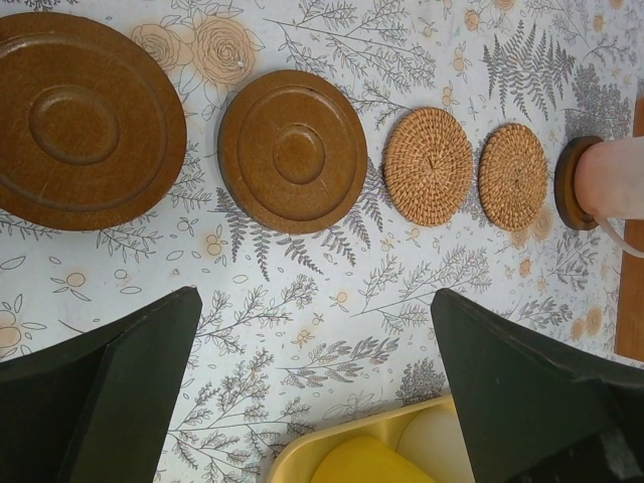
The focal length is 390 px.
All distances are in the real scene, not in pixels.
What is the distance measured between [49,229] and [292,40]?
191 millimetres

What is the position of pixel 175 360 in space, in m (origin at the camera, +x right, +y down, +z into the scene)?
(-0.048, 0.037, 0.126)

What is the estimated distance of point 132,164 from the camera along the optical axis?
8.48 inches

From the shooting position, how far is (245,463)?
27.3cm

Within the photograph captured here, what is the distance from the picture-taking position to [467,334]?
0.379 feet

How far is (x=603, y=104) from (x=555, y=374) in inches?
21.07

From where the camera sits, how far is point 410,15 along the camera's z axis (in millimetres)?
314

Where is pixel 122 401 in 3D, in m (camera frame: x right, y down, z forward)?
(-0.049, 0.037, 0.093)

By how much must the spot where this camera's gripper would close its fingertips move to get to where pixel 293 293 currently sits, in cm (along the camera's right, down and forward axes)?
(-1.9, 1.4, 13.2)

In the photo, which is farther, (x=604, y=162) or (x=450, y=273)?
(x=604, y=162)

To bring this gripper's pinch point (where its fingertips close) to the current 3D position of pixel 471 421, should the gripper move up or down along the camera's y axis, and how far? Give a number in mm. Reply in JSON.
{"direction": "down", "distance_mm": 32}

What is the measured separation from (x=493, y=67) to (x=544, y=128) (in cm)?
9.9

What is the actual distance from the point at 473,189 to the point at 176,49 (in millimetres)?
273

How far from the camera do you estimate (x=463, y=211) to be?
362 mm

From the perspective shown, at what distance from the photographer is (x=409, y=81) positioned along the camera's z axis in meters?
0.318

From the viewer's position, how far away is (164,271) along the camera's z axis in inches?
9.32

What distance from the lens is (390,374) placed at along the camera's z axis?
33.4 cm

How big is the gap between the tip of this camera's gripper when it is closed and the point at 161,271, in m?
0.129

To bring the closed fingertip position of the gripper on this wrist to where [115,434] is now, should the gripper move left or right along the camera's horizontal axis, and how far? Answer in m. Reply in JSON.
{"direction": "left", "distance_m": 0.045}

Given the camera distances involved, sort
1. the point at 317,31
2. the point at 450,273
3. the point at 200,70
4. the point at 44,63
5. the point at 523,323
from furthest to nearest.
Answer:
the point at 523,323 → the point at 450,273 → the point at 317,31 → the point at 200,70 → the point at 44,63

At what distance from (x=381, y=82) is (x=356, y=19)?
4.8cm

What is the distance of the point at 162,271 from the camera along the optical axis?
0.774 feet

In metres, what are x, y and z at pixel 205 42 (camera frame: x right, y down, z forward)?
(-0.073, -0.125, 0.238)

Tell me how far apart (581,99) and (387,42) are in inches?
11.18

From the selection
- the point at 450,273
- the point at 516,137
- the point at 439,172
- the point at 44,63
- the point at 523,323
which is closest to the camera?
the point at 44,63

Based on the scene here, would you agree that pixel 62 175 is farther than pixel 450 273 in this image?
No

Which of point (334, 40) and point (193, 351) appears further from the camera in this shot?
point (334, 40)
